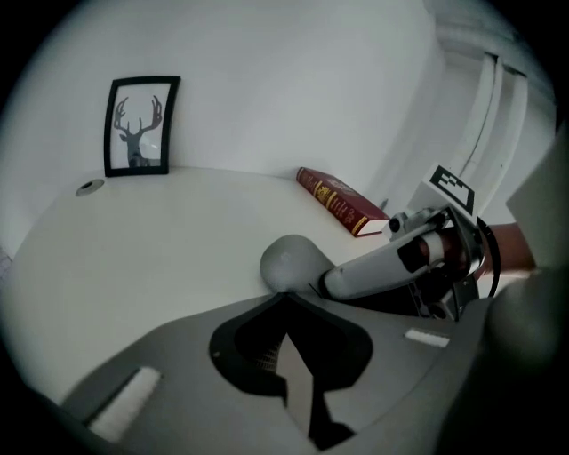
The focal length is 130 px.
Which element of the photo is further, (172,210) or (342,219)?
(342,219)

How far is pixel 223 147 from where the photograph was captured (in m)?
0.277

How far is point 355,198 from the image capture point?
12.70 inches

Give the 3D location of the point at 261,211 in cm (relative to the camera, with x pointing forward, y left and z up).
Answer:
(22.8, 3.9, 2.8)

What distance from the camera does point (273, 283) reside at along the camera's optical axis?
0.353 feet

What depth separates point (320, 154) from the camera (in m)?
0.403

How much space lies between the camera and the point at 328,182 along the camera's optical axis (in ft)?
1.164

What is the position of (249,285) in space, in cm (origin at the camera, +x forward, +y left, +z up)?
(12.5, 3.5, -5.8)

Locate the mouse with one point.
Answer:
(290, 262)

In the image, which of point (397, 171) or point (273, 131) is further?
point (397, 171)

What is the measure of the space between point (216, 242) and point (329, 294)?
5.25 inches

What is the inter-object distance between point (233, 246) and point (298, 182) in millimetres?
333

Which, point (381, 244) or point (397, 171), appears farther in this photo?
point (397, 171)

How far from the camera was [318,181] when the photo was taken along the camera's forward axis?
0.346 meters

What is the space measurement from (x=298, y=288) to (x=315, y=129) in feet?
1.380

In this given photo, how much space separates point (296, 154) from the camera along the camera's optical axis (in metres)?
0.371

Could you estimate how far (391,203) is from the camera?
0.792 meters

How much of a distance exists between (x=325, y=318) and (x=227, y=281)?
0.098m
